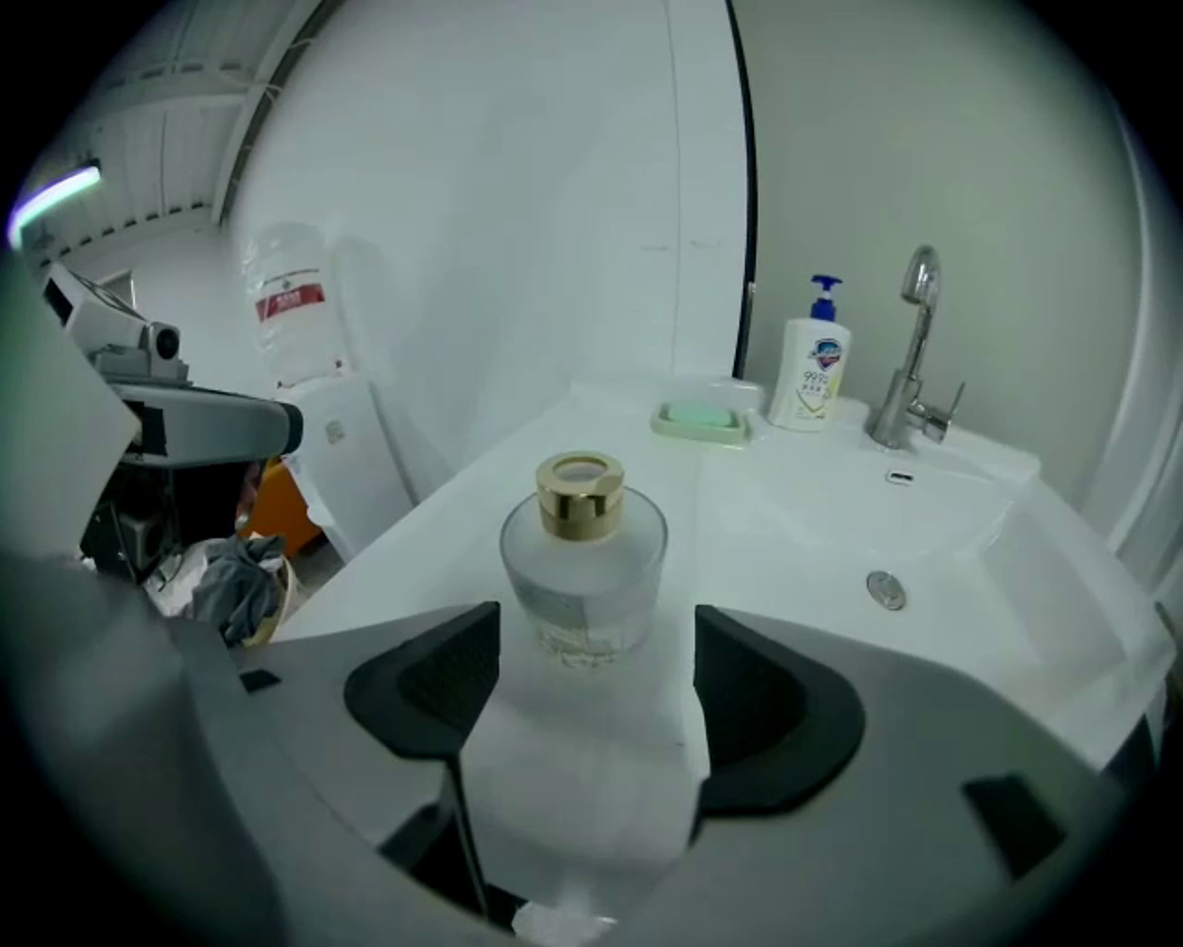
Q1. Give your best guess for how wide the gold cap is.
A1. 0.029m

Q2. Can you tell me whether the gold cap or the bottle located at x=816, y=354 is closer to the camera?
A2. the gold cap

